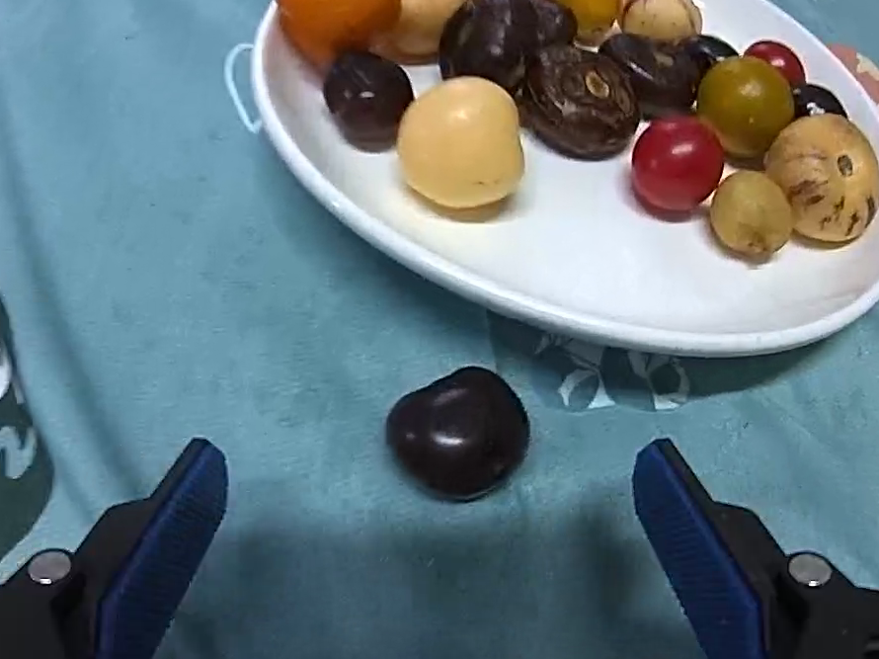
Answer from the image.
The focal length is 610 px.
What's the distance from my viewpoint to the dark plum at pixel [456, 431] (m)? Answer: About 0.129 metres.
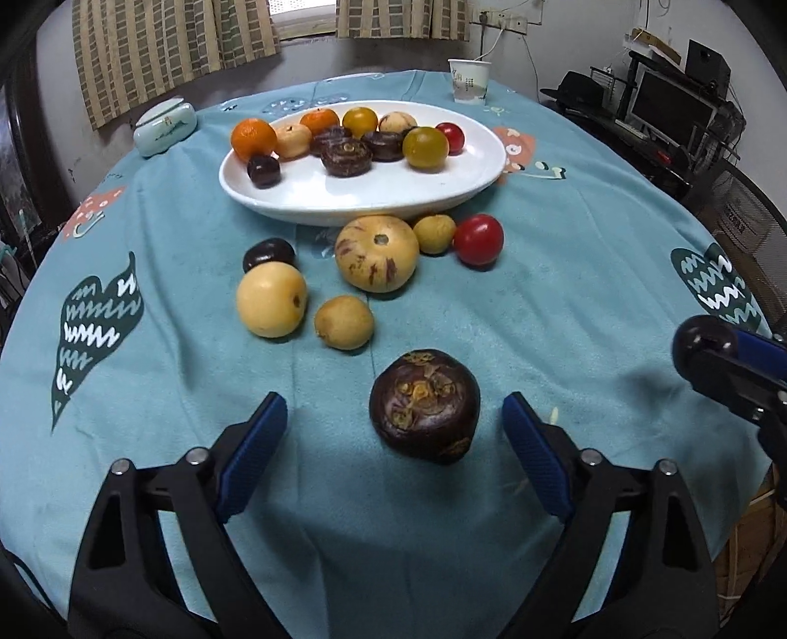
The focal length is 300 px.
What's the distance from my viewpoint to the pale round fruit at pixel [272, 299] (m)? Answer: About 0.134 metres.
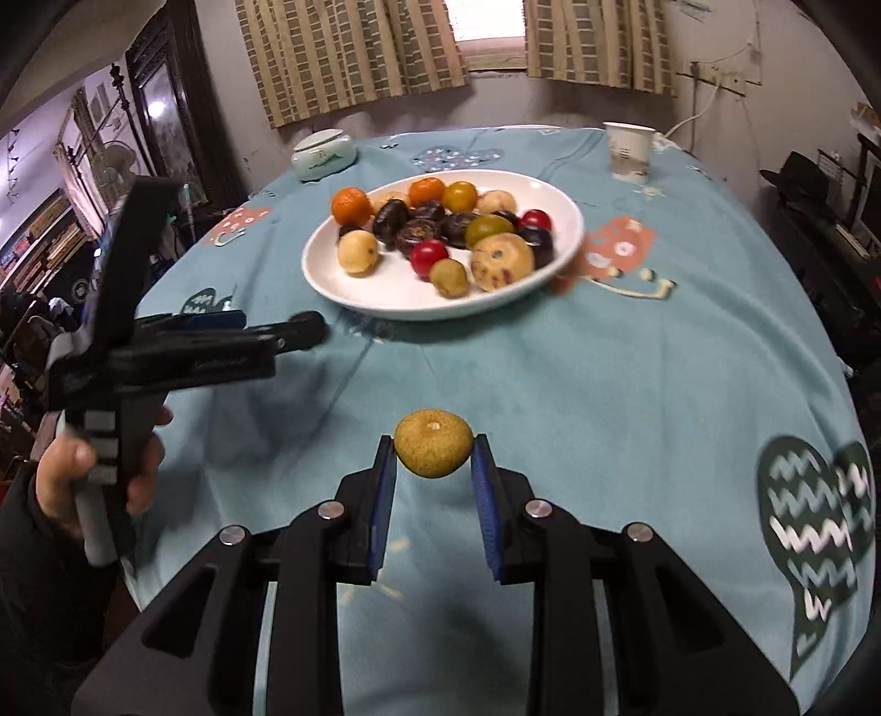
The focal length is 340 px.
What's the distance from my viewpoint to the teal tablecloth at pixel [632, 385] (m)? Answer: About 0.176 metres.
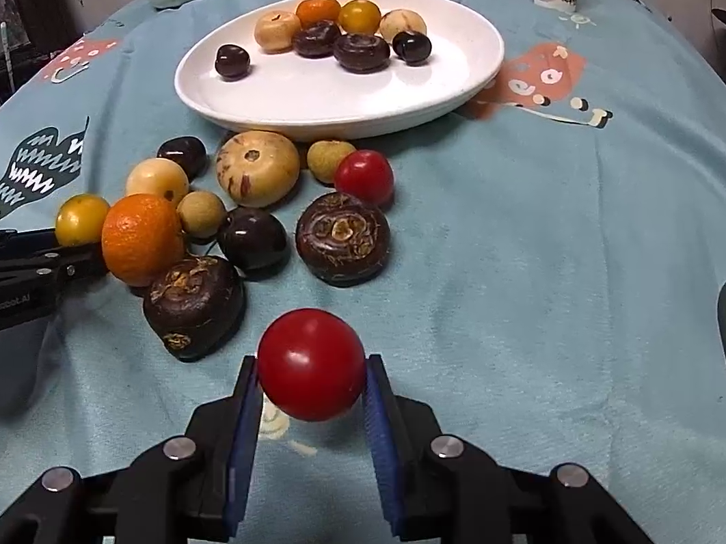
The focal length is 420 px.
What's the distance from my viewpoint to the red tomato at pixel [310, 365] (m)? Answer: About 0.106 metres.
